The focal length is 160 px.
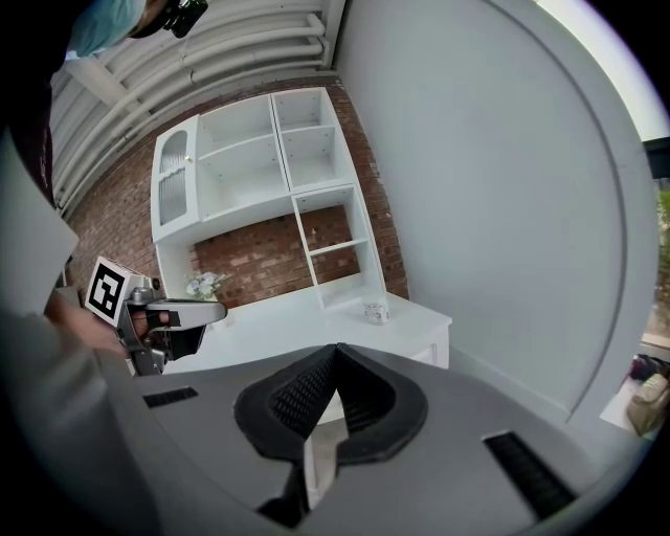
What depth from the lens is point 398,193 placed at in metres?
0.878

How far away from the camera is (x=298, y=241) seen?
926 mm

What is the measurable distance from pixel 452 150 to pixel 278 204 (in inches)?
30.26

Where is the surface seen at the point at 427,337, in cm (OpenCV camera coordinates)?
(21.8, 17.3, 33.3)

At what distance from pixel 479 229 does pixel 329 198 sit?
65.3 centimetres

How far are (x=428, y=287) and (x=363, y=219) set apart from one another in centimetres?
55.4

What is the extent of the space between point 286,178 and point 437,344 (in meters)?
0.788

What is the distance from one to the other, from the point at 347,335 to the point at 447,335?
0.896ft

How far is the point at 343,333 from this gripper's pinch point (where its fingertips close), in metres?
0.370

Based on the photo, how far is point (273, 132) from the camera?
583mm

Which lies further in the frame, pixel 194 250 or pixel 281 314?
pixel 194 250

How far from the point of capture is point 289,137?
63.1cm

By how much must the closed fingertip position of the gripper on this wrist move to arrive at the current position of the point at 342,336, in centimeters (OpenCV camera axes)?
(2.3, 14.7, 32.1)

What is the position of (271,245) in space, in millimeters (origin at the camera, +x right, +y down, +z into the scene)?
(-392, -123, 903)

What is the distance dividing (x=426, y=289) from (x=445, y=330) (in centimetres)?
57.8

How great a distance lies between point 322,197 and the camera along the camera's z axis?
0.692 meters

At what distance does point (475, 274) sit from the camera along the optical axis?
0.522m

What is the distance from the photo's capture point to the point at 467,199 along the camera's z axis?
47.4 centimetres

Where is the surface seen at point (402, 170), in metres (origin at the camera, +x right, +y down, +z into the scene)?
(0.364, -0.536, 0.770)

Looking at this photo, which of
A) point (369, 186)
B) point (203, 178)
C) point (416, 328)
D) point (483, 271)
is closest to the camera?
point (416, 328)

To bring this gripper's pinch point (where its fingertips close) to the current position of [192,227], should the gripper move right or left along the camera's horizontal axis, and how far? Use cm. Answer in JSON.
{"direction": "left", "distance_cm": 64.1}

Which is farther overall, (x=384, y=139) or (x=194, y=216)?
(x=384, y=139)

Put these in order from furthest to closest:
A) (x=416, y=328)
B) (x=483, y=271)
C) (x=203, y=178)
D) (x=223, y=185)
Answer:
(x=223, y=185) > (x=203, y=178) > (x=483, y=271) > (x=416, y=328)

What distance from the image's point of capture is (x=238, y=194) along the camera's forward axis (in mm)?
795

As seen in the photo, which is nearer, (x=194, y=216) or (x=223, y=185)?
(x=194, y=216)

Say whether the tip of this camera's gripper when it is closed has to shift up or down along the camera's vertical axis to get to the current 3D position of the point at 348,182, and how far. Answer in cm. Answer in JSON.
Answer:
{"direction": "up", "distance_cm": 42.3}

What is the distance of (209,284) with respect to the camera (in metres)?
0.657
